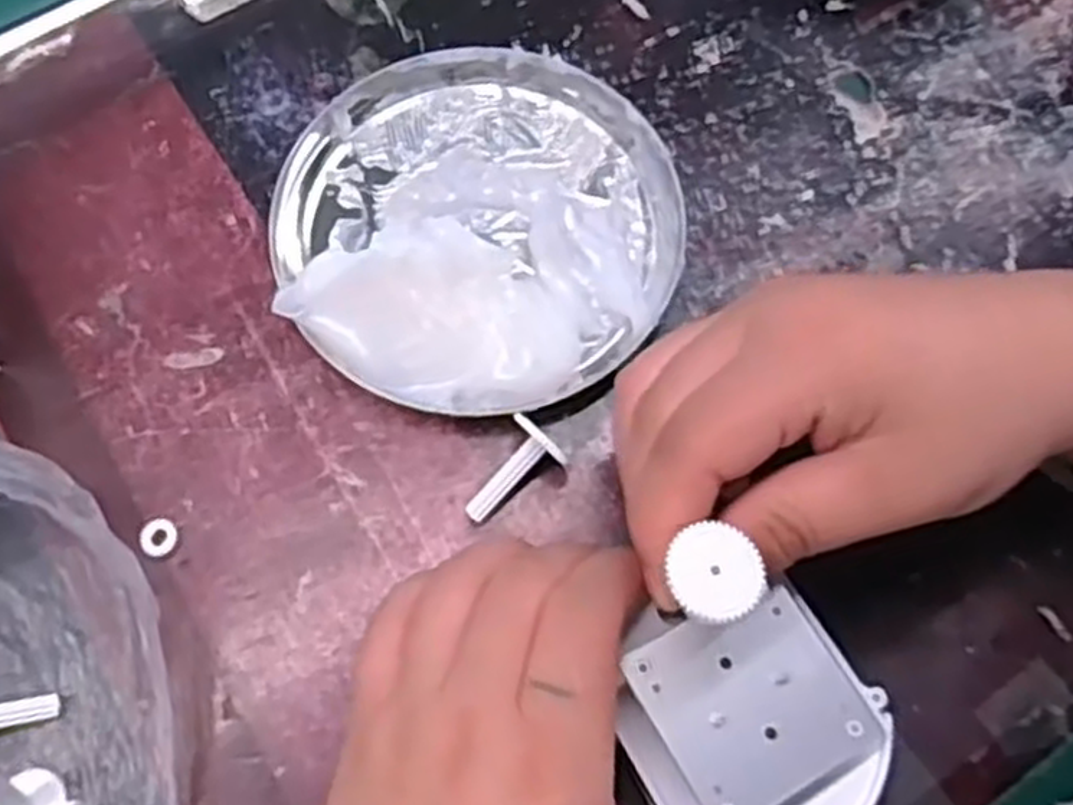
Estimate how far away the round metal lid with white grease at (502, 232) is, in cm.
32.3
